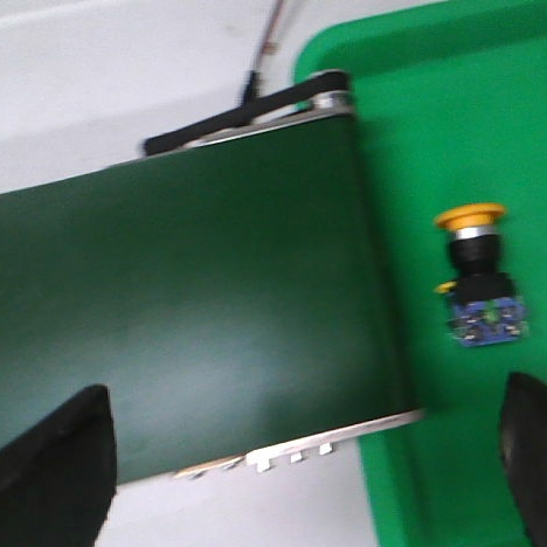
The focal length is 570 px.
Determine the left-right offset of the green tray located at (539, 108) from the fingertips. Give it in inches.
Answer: Probably 5.6 in to the right.
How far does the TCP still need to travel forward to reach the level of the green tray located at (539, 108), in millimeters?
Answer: Approx. 278 mm.
